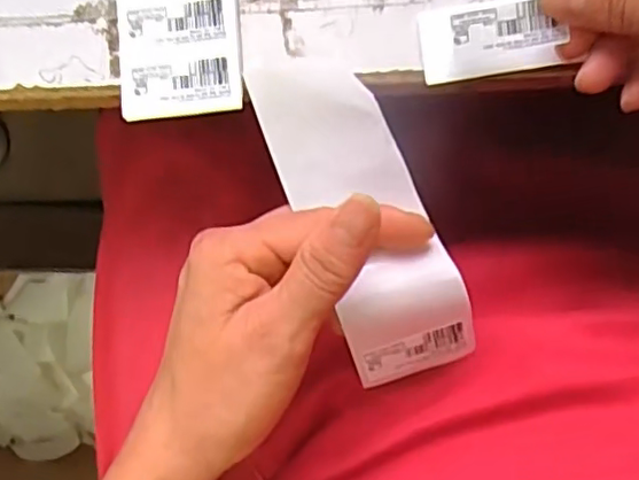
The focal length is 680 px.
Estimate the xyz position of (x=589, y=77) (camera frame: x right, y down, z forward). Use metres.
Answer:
(0.104, -0.063, 0.266)

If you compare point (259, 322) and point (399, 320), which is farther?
point (399, 320)

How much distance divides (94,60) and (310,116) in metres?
0.11

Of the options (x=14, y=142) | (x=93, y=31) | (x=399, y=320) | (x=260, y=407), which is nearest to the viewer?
(x=260, y=407)

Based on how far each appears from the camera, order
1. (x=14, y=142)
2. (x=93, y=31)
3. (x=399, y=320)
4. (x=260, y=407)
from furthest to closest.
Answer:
(x=14, y=142), (x=93, y=31), (x=399, y=320), (x=260, y=407)

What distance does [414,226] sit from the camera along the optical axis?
270mm

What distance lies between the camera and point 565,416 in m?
0.25

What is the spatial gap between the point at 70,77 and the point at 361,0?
13.7cm

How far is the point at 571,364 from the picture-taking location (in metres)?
0.27

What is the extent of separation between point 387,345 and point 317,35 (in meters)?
0.14

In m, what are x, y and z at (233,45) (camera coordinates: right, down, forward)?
(-0.037, -0.085, 0.295)

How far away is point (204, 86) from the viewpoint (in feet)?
0.97

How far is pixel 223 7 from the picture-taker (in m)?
0.29

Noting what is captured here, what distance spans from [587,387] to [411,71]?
5.81 inches

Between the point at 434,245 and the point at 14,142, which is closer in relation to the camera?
the point at 434,245

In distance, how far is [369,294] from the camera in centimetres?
26.6

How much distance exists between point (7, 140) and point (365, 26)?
0.74 m

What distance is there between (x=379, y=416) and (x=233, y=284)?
9.4 centimetres

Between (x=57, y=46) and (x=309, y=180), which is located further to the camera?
(x=57, y=46)

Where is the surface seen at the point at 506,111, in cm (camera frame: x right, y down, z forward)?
(11.0, -7.5, 40.4)

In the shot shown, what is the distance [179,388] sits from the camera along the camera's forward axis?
9.51 inches

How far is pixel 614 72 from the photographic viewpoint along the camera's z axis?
26.5cm

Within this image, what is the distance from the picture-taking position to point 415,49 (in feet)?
0.97
